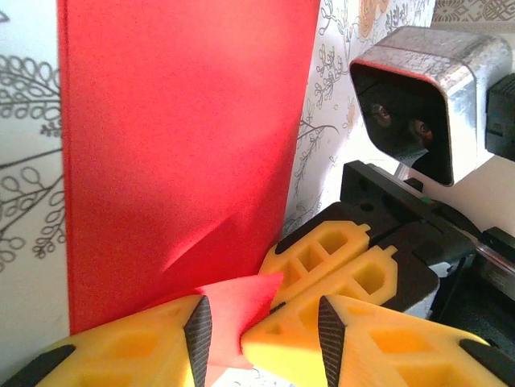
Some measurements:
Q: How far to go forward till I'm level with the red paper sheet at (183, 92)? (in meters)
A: 0.013 m
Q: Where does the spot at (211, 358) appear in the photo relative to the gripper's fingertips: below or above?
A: Below
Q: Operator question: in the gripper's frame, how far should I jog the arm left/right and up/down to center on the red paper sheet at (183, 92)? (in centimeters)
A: Left: 2.1 cm, then up: 6.0 cm
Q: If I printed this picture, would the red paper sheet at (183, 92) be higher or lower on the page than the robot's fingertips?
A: Higher
